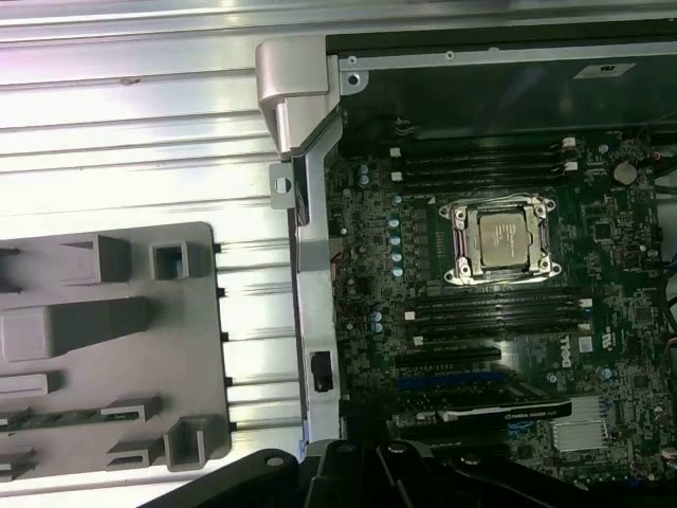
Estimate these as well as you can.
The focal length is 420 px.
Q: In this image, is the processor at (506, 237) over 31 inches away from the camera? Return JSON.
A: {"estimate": false}
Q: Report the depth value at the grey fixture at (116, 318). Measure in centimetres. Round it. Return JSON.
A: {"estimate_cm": 31}
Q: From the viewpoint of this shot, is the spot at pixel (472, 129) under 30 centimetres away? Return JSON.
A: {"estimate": false}
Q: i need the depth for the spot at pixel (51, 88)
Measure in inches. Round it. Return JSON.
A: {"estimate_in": 15}
